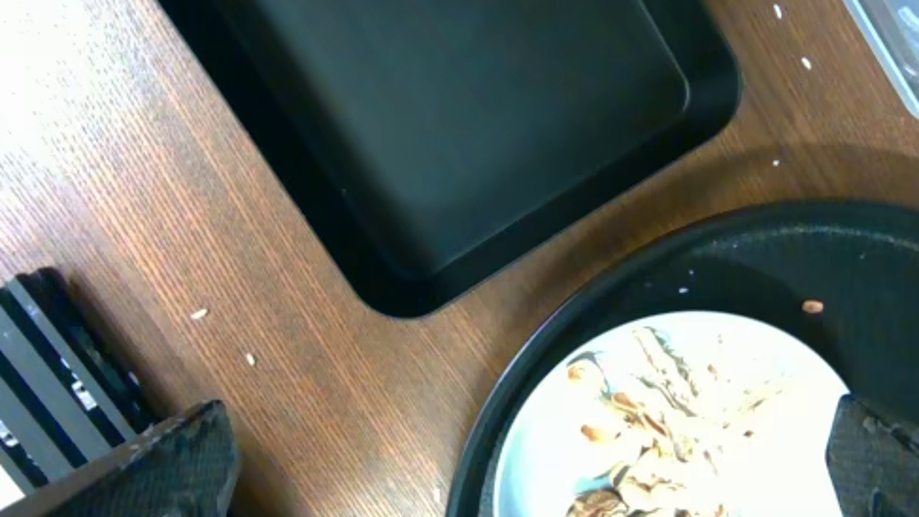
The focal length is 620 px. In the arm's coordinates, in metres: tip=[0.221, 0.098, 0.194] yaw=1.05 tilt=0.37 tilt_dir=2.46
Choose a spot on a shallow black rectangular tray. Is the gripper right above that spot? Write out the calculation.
Shallow black rectangular tray: at (446, 25)
Going straight down, the gripper lands at: (511, 251)
Offset right in the picture: about -0.030 m
Offset up in the picture: about 0.104 m
Picture right, in the arm's axes = (cos(yaw), sin(yaw)) = (cos(1.05), sin(1.05)) = (0.498, 0.867)
Picture up, in the arm's axes = (-sin(yaw), cos(yaw)) = (-0.867, 0.498)
Move = offset right * picture right + offset up * picture up = -0.030 * (0.498, 0.867) + 0.104 * (-0.867, 0.498) = (-0.105, 0.026) m
Target = tip + move = (0.221, 0.098) + (-0.105, 0.026) = (0.116, 0.124) m
Length of the move = sqrt((-0.105)^2 + 0.026^2) = 0.108 m
Lined up (within 0.02 m)? 0.108 >= 0.02, so no
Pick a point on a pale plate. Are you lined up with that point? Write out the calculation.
Pale plate: at (782, 497)
Going straight down, the gripper lands at: (511, 251)
Offset right in the picture: about 0.140 m
Offset up in the picture: about -0.130 m
Picture right, in the arm's axes = (cos(yaw), sin(yaw)) = (cos(1.05), sin(1.05)) = (0.498, 0.867)
Picture up, in the arm's axes = (-sin(yaw), cos(yaw)) = (-0.867, 0.498)
Move = offset right * picture right + offset up * picture up = 0.140 * (0.498, 0.867) + (-0.130) * (-0.867, 0.498) = (0.182, 0.057) m
Target = tip + move = (0.221, 0.098) + (0.182, 0.057) = (0.403, 0.155) m
Length of the move = sqrt(0.182^2 + 0.057^2) = 0.191 m
Lined up (within 0.02 m)? 0.191 >= 0.02, so no
